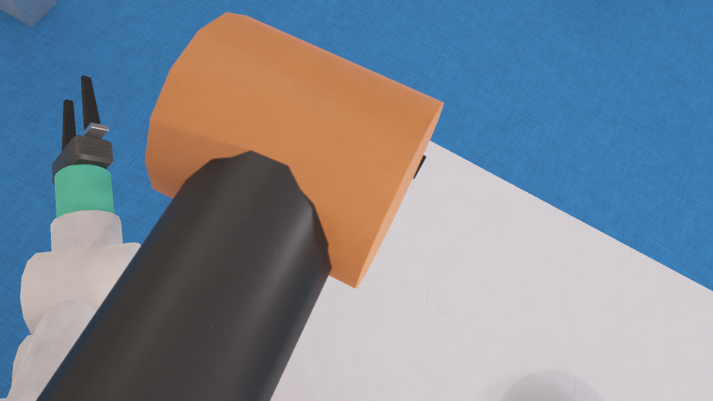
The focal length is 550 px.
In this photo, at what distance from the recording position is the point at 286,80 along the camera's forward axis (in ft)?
0.80

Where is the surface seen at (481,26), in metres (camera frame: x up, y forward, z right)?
(0.549, 1.727, 0.393)

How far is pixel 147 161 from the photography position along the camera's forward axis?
0.839ft

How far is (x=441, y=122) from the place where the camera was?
159.4 cm

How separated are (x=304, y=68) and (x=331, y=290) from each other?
1.796ft

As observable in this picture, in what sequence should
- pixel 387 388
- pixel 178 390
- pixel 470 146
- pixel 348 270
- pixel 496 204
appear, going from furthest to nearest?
pixel 470 146
pixel 496 204
pixel 387 388
pixel 348 270
pixel 178 390

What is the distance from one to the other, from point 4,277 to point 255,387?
1.44m

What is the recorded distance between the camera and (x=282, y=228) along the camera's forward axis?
0.23m

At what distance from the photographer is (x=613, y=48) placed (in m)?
1.72

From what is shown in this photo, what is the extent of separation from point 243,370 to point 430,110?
137mm

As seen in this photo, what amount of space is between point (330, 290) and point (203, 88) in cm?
55.3

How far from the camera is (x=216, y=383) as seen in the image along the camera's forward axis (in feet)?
0.65

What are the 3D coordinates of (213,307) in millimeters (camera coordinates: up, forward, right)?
(-40, 204, -53)

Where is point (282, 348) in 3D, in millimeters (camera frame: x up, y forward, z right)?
(-61, 223, -30)

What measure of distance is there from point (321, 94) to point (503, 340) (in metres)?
0.60

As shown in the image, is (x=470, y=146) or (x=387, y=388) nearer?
(x=387, y=388)

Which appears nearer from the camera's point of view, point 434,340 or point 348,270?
point 348,270

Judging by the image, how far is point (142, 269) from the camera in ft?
0.70

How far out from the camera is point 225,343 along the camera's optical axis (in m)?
0.20

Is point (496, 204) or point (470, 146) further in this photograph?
point (470, 146)

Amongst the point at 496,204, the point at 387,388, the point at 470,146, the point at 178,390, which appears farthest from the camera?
the point at 470,146

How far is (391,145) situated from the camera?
234 millimetres

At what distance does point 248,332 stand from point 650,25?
1.94 metres
